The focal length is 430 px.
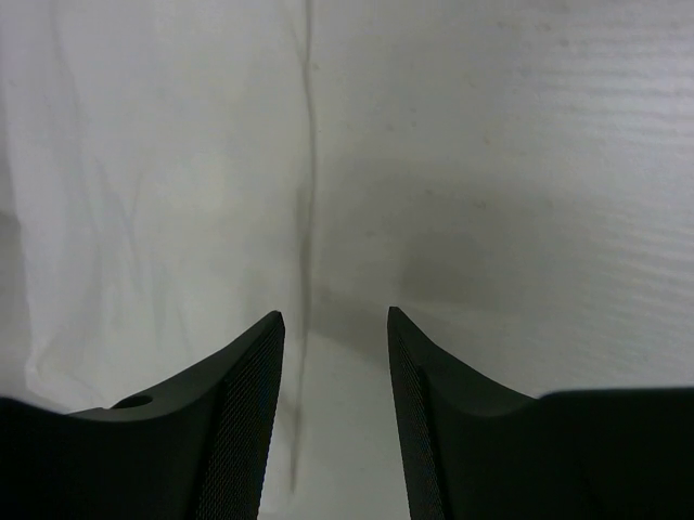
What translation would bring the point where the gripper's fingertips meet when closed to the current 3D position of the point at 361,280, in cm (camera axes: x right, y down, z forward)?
(1.0, -1.3, 1.3)

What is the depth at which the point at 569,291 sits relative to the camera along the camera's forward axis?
13.1cm

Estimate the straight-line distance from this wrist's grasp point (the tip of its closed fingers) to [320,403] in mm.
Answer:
52

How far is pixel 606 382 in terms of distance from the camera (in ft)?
0.430

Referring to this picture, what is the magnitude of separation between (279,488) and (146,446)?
170 mm

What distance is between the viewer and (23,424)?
0.039m

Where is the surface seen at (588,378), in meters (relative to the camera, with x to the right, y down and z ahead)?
(0.076, 0.036, 0.133)

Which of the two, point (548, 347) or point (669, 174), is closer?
point (669, 174)

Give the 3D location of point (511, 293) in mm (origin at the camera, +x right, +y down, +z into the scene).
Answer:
(53, 10, 139)

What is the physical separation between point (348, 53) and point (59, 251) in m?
0.207

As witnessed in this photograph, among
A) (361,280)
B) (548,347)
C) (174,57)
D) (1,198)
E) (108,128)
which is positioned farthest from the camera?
(1,198)

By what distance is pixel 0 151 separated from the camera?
0.841ft

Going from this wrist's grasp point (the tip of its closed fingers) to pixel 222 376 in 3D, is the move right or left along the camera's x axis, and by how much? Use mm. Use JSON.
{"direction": "left", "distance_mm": 21}

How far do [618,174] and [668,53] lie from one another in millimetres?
32

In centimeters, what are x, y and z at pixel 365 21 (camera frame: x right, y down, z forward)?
(0.6, -8.3, 14.4)

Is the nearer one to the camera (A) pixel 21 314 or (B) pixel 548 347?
(B) pixel 548 347

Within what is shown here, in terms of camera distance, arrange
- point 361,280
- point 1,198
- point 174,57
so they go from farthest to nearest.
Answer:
point 1,198, point 174,57, point 361,280

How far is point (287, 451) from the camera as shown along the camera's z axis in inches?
7.67

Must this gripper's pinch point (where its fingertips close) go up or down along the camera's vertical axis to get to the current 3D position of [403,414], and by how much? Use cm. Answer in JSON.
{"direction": "down", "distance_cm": 2.3}

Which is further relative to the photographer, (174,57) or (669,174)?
(174,57)

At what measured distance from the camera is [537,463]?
0.041m

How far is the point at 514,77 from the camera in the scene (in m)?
0.127

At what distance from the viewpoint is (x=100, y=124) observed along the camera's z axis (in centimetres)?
21.2

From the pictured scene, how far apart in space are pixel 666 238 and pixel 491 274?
0.160ft

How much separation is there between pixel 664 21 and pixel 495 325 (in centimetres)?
9.6

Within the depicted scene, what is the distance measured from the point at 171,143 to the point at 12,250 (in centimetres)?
16.3

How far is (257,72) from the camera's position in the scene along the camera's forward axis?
166 mm
